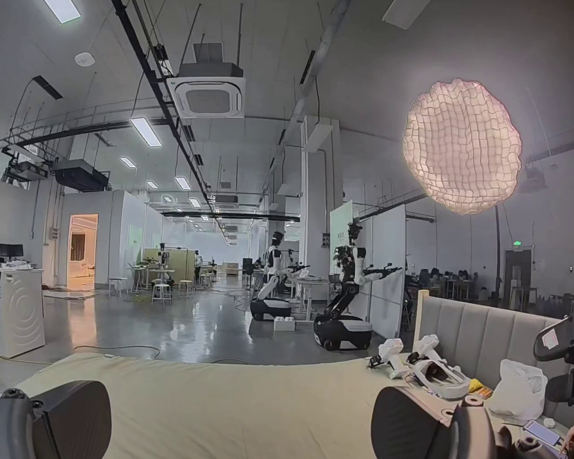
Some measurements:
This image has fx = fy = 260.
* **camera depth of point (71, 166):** 480 centimetres
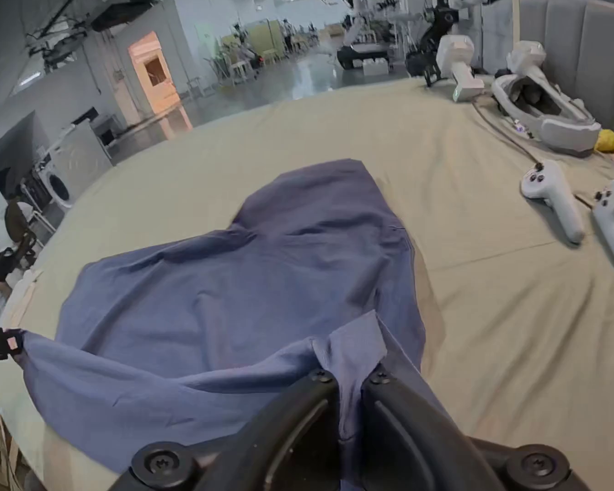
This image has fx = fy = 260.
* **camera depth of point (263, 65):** 551 centimetres
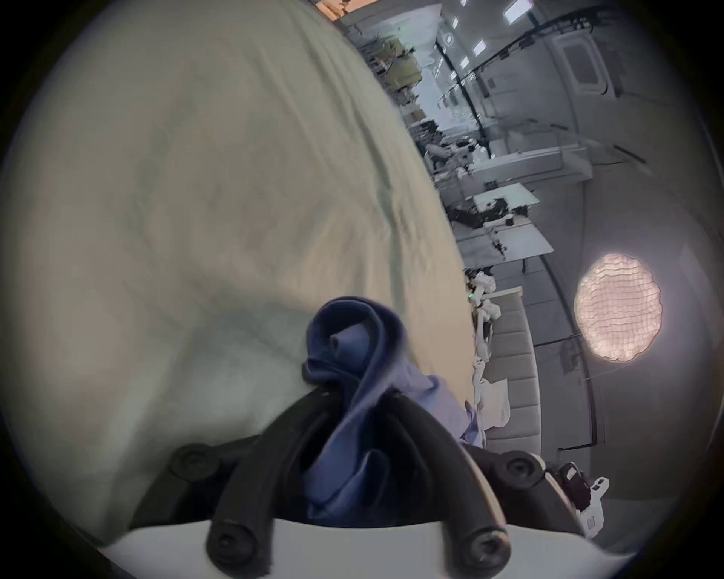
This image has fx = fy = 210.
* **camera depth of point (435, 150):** 321 centimetres
